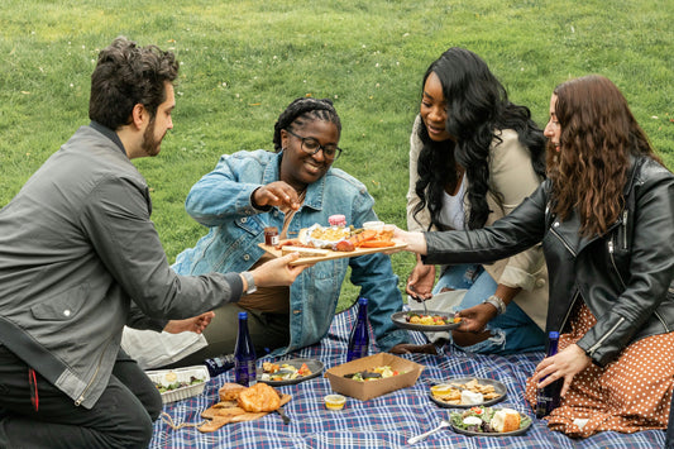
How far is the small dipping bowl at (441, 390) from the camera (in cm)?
487.5
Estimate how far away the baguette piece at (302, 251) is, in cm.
487.5
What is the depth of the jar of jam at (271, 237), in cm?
507.4
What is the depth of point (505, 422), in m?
4.395
